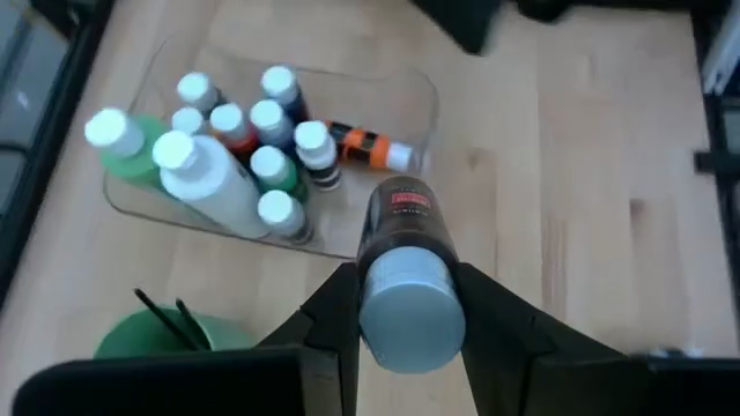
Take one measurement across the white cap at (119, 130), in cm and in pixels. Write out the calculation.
True size ≈ 2.6 cm
Endpoints: (101, 149), (130, 119)
Apparent size = √((130 - 101)² + (149 - 119)²) = 42 px
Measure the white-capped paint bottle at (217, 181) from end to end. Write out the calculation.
True size ≈ 8.3 cm
Endpoints: (155, 143), (256, 206)
Apparent size = √((256 - 155)² + (206 - 143)²) = 119 px
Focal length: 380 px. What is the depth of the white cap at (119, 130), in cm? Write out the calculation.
Distance = focal length · true size / apparent size = 380 · 2.6 / 42 = 23.5 cm
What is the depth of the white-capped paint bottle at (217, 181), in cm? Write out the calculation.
Distance = focal length · true size / apparent size = 380 · 8.3 / 119 = 26.5 cm
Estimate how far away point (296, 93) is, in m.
0.331
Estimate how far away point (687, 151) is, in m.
0.397
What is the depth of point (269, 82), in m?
0.323
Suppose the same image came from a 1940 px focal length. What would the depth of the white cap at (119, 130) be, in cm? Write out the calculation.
Distance = focal length · true size / apparent size = 1940 · 2.6 / 42 = 120.1 cm
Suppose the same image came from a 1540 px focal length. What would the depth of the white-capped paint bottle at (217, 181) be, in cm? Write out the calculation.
Distance = focal length · true size / apparent size = 1540 · 8.3 / 119 = 107.4 cm
